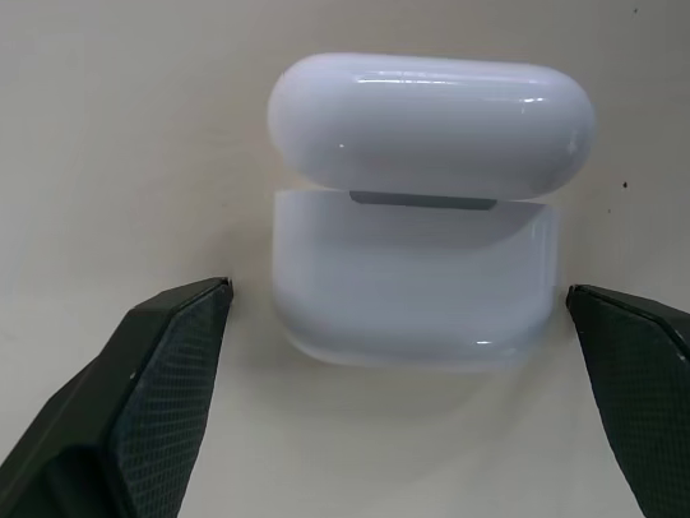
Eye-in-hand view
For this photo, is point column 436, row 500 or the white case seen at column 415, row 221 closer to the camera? The white case seen at column 415, row 221.
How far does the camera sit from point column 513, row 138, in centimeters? 6.7 centimeters.
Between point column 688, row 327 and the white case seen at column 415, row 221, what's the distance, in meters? 0.042 meters.
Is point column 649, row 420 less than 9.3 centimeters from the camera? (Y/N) Y.
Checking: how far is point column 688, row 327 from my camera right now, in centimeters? 6.8 centimeters.
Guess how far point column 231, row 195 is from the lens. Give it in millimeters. 98 millimeters.
